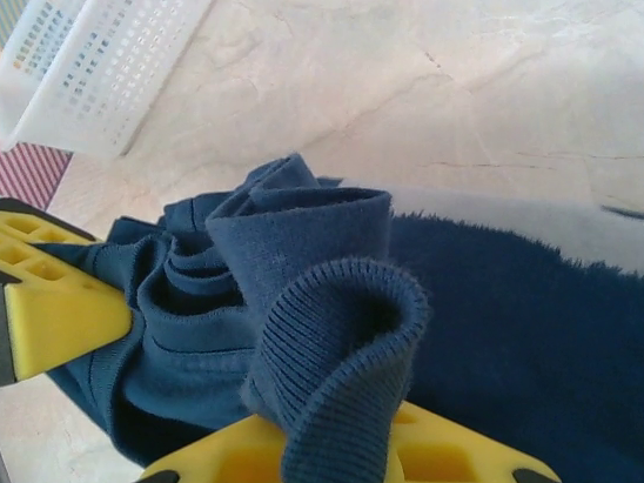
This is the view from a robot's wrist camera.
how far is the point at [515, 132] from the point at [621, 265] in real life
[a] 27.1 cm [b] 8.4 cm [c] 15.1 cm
[b] 8.4 cm
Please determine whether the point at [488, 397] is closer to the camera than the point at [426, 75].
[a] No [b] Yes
[b] Yes
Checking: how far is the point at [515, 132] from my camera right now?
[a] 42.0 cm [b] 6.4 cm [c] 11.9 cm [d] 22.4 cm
[d] 22.4 cm
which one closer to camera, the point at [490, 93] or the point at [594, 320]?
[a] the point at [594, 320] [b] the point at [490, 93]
[a] the point at [594, 320]
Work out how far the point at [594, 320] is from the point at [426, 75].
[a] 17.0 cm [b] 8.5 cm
[a] 17.0 cm
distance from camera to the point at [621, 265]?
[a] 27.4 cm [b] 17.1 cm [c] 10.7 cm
[b] 17.1 cm
